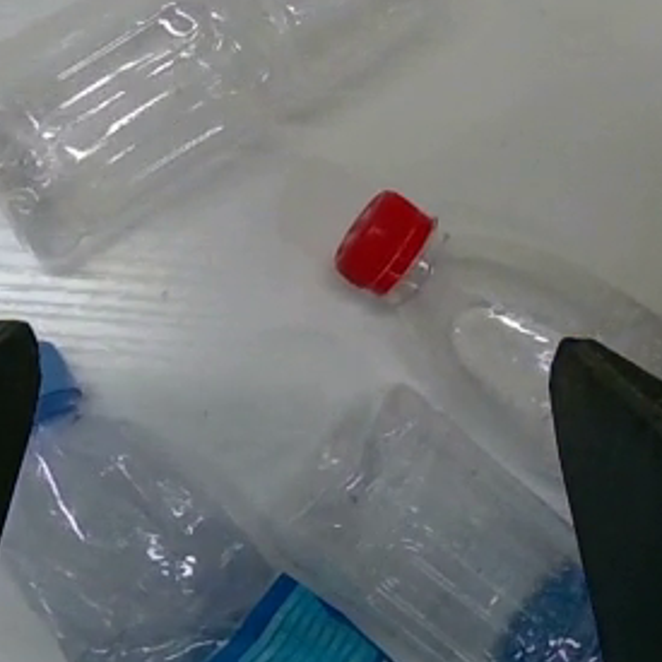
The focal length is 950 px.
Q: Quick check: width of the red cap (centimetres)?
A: ~2.2 cm
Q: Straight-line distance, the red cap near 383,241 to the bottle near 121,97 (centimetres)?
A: ~10.5 cm
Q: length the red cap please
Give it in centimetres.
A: ~3.2 cm
